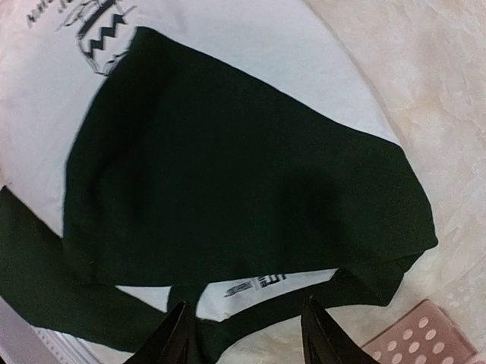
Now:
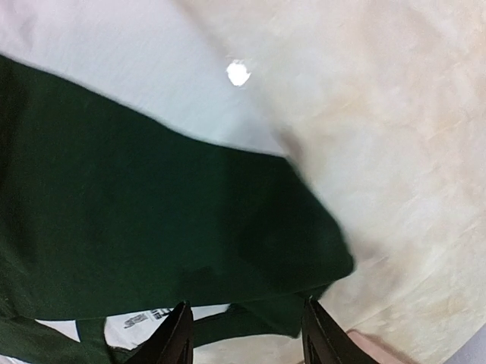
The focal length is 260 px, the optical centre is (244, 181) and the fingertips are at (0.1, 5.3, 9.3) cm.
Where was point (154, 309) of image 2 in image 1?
[263, 275]
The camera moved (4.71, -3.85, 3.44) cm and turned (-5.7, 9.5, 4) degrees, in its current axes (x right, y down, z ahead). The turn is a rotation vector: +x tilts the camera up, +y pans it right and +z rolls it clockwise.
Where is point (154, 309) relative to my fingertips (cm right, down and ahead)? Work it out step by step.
Match in image 1: (263, 275)
Lens distortion: too large to triangulate
Depth by eye ≈ 15.3 cm
Right of the camera ≈ -6.0 cm
Down from the camera ≈ 8.7 cm
Offset = (right, down, depth) - fingertips = (-6.0, 8.7, 15.3) - (0.1, 5.3, 9.3) = (-6.1, 3.4, 6.0) cm
Between the fingers? no
